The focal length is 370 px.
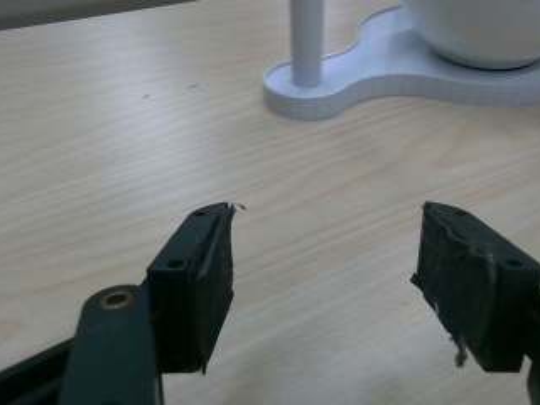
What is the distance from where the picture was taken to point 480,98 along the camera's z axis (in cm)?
23.7

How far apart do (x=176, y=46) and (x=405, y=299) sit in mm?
297

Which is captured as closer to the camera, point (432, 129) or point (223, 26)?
point (432, 129)

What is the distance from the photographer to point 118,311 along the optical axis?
0.216 ft

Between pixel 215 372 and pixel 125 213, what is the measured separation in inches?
3.65

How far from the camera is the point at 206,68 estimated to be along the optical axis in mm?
299

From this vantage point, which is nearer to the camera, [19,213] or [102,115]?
[19,213]

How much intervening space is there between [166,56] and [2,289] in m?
0.23

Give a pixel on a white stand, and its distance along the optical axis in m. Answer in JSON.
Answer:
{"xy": [378, 71], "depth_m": 0.250}

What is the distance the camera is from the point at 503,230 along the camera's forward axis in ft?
0.53

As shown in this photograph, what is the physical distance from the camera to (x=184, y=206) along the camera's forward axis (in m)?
0.18

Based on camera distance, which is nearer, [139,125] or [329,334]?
[329,334]

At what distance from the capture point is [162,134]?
0.760 feet

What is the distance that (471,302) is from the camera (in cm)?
7.4

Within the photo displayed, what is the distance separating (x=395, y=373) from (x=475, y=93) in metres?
0.20

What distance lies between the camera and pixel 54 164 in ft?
0.70

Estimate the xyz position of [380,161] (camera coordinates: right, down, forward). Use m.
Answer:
(0.062, -0.023, 0.202)

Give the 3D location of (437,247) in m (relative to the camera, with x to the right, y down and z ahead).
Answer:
(0.042, 0.011, 0.088)
